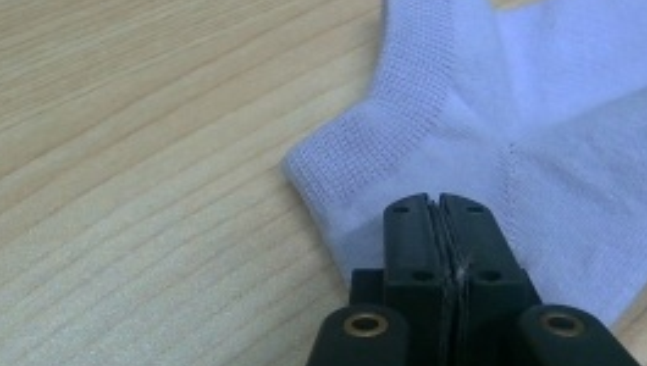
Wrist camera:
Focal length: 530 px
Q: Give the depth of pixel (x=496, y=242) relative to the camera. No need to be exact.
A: 8 cm
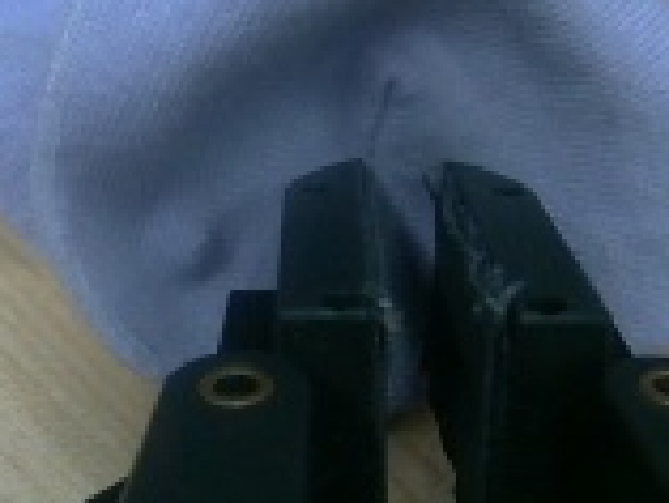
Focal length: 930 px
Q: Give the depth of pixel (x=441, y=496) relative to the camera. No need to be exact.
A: 10 cm
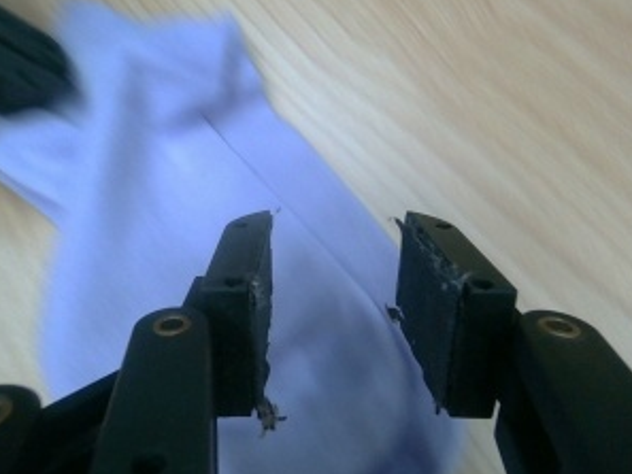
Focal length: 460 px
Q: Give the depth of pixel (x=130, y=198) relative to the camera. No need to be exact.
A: 15 cm
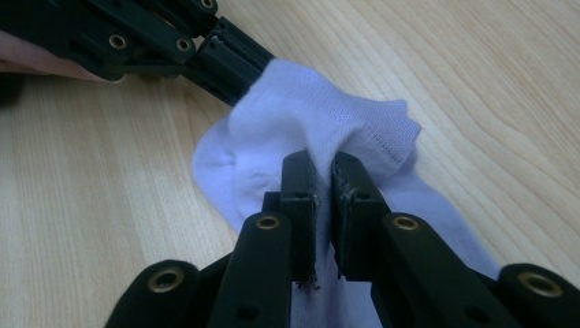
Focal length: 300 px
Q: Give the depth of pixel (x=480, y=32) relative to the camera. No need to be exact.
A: 16 cm
